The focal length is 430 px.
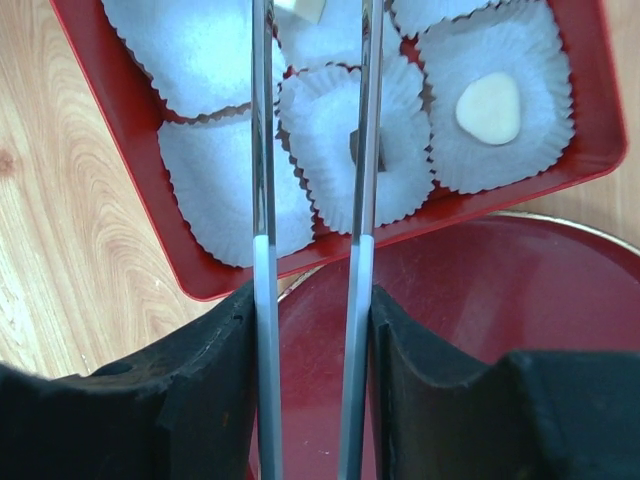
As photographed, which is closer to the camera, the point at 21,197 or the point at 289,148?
the point at 289,148

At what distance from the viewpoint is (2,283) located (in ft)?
0.882

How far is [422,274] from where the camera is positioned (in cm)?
24.5

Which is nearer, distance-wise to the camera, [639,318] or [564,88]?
[564,88]

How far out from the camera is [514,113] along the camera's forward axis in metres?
0.205

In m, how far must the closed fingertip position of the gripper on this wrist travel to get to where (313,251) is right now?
0.070

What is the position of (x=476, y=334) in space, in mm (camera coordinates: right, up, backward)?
(94, -56, -253)

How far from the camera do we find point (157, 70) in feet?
0.687

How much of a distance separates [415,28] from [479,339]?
17.6 centimetres

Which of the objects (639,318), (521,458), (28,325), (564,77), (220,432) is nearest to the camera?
(521,458)

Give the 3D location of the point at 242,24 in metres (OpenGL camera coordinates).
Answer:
(-0.038, 0.106, -0.211)

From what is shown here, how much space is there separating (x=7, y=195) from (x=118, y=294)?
0.279ft

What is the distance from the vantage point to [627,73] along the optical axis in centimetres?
21.5

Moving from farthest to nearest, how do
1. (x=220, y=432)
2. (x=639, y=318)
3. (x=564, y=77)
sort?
(x=639, y=318)
(x=564, y=77)
(x=220, y=432)

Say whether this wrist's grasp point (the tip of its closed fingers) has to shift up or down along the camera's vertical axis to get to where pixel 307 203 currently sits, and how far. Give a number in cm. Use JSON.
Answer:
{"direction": "up", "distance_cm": 3.6}

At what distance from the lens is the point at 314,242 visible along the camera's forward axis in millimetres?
229

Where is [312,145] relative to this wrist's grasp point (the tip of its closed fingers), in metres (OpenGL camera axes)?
(-0.002, 0.066, -0.072)

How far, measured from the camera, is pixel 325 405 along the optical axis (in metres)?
0.272

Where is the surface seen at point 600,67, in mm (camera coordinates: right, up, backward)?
(114, 70, -169)

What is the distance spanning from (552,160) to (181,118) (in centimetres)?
18.8

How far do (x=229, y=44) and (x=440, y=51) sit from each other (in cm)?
10.3

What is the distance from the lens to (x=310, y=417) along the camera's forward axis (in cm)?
27.5

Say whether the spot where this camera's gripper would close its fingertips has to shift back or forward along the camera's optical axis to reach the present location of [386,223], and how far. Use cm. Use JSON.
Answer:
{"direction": "forward", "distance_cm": 7.2}

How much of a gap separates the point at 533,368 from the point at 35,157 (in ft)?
0.934

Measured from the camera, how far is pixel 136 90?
21.2 cm

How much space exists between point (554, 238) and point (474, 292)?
53 mm

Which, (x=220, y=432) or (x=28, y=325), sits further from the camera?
(x=28, y=325)
